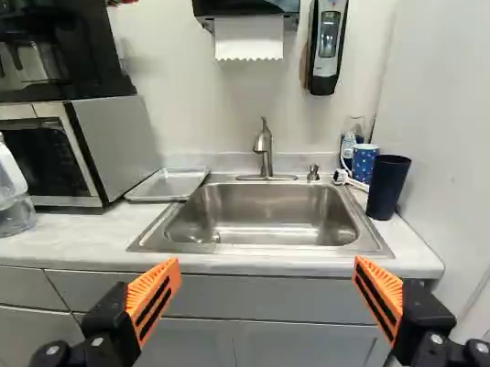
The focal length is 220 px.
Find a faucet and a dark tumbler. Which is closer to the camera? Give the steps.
Faucet: at (262, 146), depth ~ 67.6 cm
Dark tumbler: at (390, 167), depth ~ 54.7 cm
Depths: 54.7 < 67.6
Answer: dark tumbler
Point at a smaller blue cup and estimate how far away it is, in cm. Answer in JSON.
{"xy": [366, 152], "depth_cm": 78.4}
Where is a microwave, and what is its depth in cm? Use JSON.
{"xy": [81, 152], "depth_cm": 58.8}
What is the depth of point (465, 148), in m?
0.413
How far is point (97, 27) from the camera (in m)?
0.623
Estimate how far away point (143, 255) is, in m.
0.519
